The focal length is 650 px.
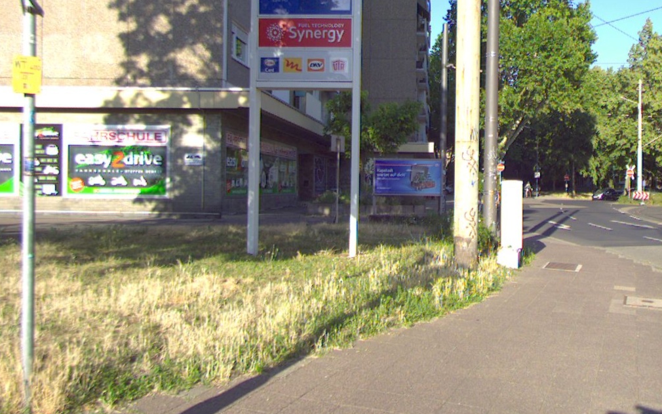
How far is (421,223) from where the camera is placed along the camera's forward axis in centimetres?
1651

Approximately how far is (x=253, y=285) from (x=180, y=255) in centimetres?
332

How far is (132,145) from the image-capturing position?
2328cm

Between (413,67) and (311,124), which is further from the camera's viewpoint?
(413,67)

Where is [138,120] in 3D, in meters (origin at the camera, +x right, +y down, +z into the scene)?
(-6.44, -2.85, 23.22)

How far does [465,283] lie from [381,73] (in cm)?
4032

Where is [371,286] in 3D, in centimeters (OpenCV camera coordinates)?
(47, 85, 730)

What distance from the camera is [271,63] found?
1059 centimetres

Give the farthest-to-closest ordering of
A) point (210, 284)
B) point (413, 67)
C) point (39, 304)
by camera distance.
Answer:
point (413, 67) → point (210, 284) → point (39, 304)

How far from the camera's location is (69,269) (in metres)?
8.62

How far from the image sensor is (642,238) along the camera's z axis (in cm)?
1757

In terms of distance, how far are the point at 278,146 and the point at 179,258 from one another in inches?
822

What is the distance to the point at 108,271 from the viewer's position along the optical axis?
27.9 ft

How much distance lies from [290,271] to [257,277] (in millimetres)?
578

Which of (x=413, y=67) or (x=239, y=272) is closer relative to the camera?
(x=239, y=272)

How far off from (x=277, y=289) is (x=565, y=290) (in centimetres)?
373

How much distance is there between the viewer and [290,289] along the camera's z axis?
22.7 ft

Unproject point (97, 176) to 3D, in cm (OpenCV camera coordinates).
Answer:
(-782, -104, 2355)

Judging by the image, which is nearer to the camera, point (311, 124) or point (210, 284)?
point (210, 284)

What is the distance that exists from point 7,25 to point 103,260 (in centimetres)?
1761

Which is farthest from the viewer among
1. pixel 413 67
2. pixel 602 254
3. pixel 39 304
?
pixel 413 67

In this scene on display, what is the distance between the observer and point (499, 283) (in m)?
8.43

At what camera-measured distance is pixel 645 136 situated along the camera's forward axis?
5516 cm
